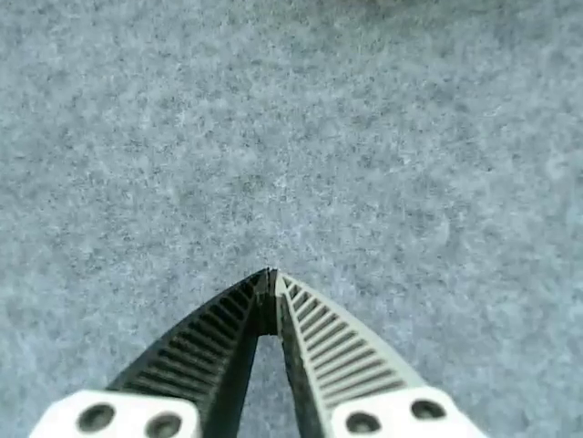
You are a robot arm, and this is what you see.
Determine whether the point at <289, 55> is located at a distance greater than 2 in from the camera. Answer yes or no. yes
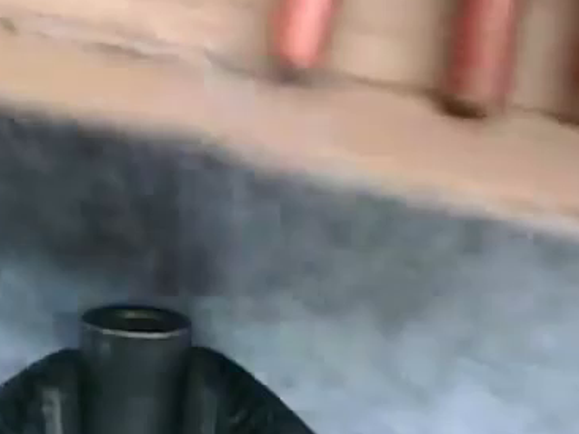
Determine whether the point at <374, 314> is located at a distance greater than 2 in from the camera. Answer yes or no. yes
